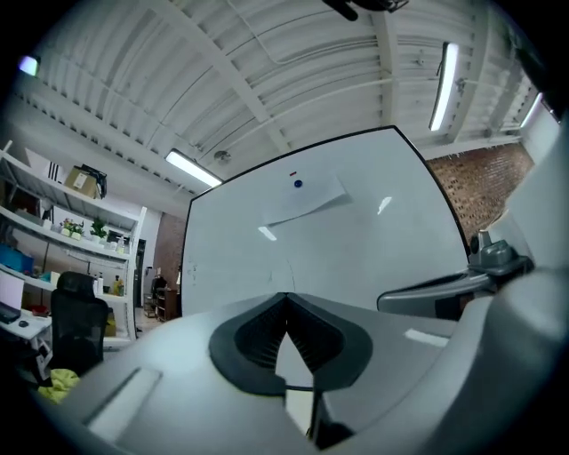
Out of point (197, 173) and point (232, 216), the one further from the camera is point (197, 173).
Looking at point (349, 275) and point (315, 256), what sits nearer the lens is point (349, 275).
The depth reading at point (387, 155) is 15.3 inches.
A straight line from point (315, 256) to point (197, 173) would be 68.1 inches long.
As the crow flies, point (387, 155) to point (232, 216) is 26.2 inches.
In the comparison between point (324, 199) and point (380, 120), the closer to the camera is point (324, 199).
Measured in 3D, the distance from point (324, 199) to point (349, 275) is 9.8 inches.
